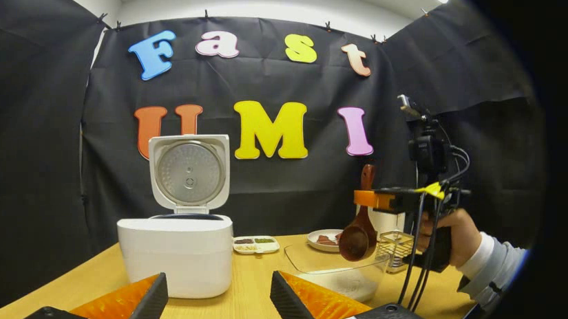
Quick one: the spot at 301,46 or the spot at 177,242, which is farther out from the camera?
The spot at 301,46.
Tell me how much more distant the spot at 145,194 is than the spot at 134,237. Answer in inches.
Roughly 19.4 inches.
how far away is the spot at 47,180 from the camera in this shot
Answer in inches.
Roughly 17.3 inches.
